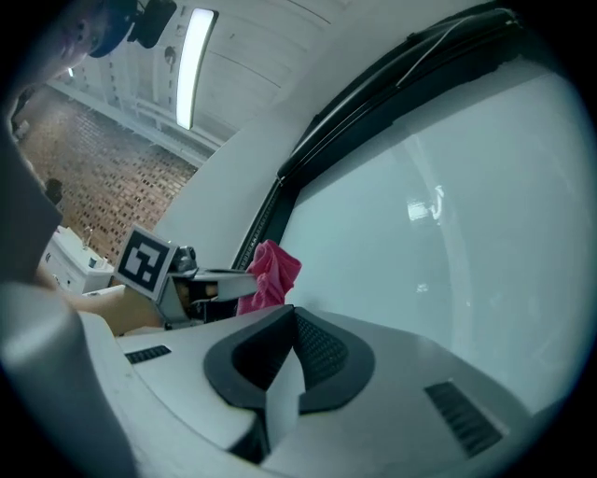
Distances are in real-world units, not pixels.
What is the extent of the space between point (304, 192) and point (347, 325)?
18.51 inches

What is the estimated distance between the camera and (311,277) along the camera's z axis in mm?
240

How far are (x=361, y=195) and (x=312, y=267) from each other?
159mm

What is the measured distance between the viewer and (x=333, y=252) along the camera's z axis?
0.748 ft

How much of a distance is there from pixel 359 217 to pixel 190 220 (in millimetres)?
472

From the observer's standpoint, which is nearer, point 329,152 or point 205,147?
point 329,152

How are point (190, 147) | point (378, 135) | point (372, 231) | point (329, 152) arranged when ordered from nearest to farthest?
point (372, 231) < point (378, 135) < point (329, 152) < point (190, 147)

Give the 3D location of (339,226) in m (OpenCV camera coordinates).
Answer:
(0.079, -0.019, 0.249)

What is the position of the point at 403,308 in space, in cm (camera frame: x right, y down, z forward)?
(10.2, 6.8, 10.5)

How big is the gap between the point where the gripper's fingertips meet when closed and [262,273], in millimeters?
88

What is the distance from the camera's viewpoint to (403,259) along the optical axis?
0.129 m

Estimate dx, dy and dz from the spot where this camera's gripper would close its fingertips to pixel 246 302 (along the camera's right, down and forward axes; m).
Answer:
(-0.063, 0.041, 0.080)

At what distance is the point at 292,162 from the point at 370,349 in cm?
50.5

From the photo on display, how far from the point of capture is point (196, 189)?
16.42 inches

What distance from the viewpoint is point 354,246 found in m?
0.198

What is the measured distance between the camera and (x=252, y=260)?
1.284 ft

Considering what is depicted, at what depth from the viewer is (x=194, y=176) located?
0.420m

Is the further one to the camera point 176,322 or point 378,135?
point 378,135

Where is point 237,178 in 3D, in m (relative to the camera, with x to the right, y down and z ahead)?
(-0.229, -0.229, 0.509)

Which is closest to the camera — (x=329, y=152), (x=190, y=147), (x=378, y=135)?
(x=378, y=135)

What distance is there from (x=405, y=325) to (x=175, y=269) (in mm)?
238

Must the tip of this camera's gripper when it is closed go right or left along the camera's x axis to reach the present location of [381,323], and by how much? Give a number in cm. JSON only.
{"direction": "right", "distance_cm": 9.3}

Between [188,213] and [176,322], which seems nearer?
[176,322]

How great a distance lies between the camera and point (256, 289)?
187mm

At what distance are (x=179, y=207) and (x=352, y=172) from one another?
1.693ft

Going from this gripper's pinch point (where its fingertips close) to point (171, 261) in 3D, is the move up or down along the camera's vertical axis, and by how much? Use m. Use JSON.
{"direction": "up", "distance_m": 0.027}

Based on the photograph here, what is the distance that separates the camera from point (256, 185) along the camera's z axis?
0.549 m
